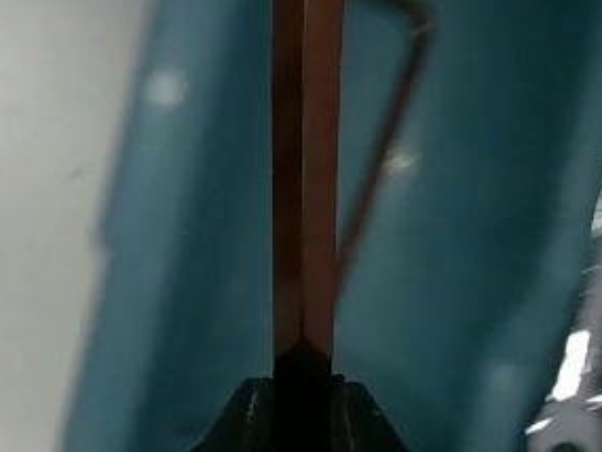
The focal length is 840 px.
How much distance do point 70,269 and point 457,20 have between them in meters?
0.176

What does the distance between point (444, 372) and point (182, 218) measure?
11.8cm

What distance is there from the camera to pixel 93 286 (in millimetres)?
314

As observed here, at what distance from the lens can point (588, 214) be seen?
0.332m

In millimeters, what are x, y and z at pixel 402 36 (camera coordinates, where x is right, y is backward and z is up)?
(39, -328, 73)

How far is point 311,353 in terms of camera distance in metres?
0.134

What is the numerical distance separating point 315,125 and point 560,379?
9.29 inches

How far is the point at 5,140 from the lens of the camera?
31.1 cm

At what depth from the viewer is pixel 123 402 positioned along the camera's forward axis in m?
0.246

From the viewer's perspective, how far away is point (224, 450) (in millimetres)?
104

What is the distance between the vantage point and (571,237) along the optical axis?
331mm

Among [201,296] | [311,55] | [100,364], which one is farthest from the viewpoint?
[201,296]

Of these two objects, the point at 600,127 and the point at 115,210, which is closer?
the point at 115,210

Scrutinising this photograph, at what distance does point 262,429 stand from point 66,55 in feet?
0.766

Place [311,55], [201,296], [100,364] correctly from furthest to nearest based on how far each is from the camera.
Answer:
[201,296] → [100,364] → [311,55]

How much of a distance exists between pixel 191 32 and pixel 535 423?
19.5 centimetres

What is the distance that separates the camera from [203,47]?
26.3 cm

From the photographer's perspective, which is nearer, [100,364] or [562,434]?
[100,364]

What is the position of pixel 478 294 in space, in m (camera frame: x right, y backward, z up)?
(0.069, -0.323, -0.027)

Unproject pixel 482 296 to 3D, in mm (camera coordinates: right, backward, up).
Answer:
(71, -323, -28)

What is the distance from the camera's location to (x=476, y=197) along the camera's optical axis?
0.325 m

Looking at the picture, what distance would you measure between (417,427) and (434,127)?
4.56 inches

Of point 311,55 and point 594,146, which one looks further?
point 594,146
